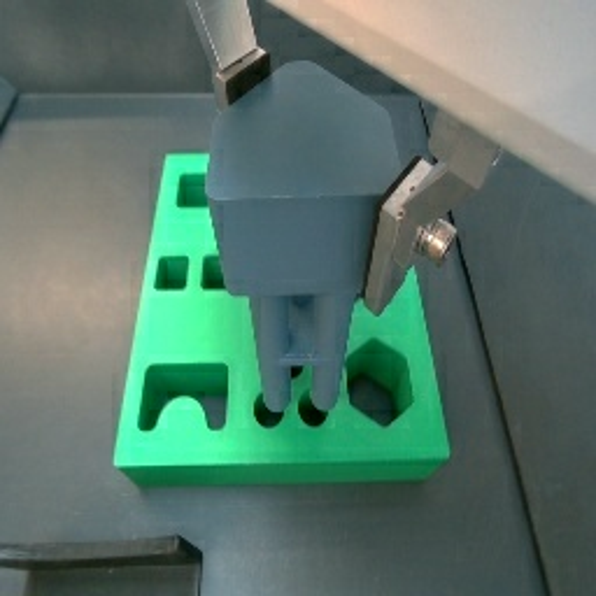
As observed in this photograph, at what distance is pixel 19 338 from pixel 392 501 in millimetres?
339

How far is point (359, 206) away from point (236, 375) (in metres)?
0.17

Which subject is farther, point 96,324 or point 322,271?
point 96,324

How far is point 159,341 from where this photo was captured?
273mm

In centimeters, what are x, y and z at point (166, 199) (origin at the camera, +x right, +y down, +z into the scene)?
(-11.4, -6.8, 33.2)

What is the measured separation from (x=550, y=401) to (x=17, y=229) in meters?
0.51

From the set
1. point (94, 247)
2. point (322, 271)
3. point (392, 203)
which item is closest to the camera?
point (392, 203)

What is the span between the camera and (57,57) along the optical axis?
444 mm

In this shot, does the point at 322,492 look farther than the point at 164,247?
No

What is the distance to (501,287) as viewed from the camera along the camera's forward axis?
323mm

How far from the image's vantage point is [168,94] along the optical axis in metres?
0.48

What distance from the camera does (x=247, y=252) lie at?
0.13 m

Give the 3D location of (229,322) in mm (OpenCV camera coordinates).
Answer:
(-48, 14, 281)

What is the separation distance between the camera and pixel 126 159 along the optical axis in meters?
0.42

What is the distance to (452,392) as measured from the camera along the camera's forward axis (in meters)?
0.31

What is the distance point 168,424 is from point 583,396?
11.37 inches

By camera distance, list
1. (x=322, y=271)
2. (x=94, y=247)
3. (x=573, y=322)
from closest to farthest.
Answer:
(x=322, y=271) → (x=573, y=322) → (x=94, y=247)

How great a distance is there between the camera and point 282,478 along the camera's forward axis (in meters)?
0.27

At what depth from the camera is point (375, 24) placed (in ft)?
0.24

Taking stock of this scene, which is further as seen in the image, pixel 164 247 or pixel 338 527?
pixel 164 247

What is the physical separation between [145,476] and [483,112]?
0.857ft

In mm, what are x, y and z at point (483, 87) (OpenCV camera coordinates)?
(35, -29, 65)

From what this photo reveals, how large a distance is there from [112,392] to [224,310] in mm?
114
